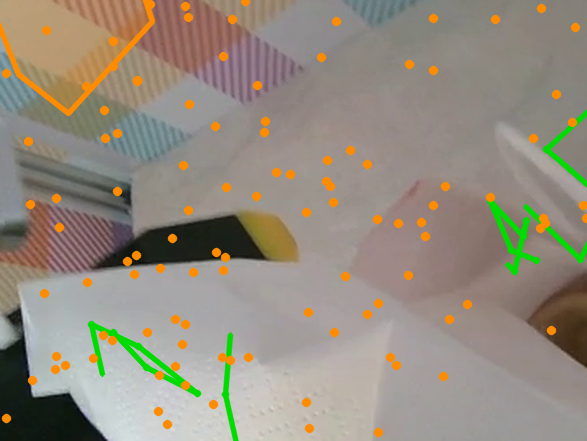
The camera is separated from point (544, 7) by 51cm.
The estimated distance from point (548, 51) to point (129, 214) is 59cm.
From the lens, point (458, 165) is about 53cm away.
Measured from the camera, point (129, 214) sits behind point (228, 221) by 67cm.
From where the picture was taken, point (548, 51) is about 50cm away.
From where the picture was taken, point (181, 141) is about 80cm away.
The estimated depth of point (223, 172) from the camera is 74cm.
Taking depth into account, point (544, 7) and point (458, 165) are 14cm apart.
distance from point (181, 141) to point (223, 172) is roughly 9cm
